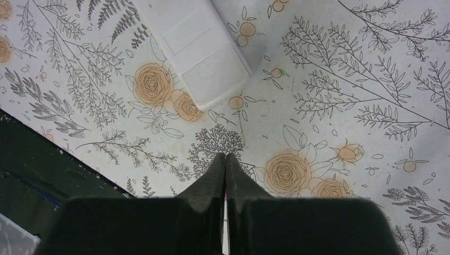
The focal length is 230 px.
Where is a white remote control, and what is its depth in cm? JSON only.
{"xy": [188, 28], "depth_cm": 17.9}
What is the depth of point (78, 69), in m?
0.225
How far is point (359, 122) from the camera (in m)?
0.186
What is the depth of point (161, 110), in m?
0.217
